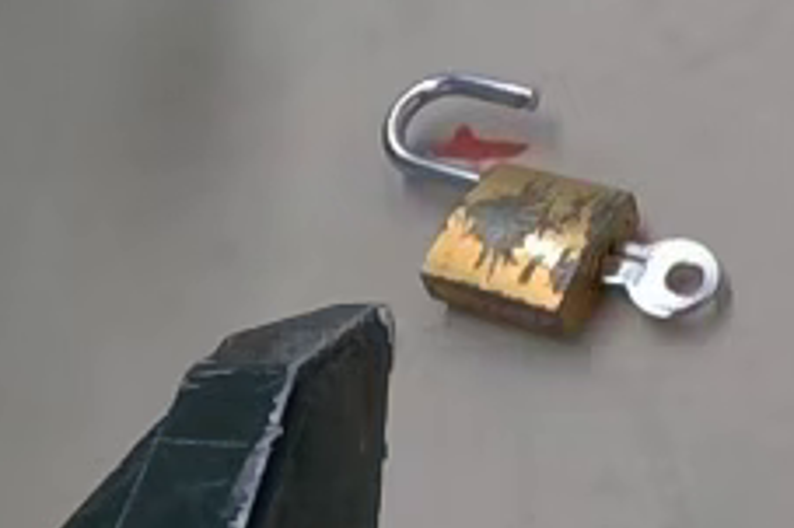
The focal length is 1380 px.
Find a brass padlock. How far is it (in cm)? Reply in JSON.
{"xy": [533, 246], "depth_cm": 19.1}
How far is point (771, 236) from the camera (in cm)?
18.8
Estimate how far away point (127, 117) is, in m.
0.232
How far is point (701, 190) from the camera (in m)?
0.196
